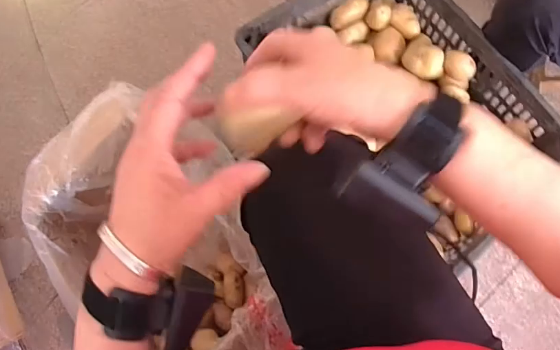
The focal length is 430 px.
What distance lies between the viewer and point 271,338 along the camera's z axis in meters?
0.575

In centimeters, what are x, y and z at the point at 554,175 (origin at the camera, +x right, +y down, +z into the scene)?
(17.7, -0.1, 23.5)

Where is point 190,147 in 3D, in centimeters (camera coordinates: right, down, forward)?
(-7.5, -2.3, 34.6)

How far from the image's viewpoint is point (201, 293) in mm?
297

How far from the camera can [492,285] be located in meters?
0.759

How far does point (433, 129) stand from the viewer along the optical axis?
23.5 cm

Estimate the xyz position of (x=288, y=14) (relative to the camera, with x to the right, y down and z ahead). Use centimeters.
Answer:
(0.1, -25.4, 64.8)

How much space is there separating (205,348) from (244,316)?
5.30 inches

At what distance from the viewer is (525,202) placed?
234 mm

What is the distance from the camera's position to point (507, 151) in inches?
9.43

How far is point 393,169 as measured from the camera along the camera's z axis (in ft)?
0.865

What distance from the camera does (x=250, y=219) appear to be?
1.394 feet

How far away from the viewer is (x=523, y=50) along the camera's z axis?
546mm
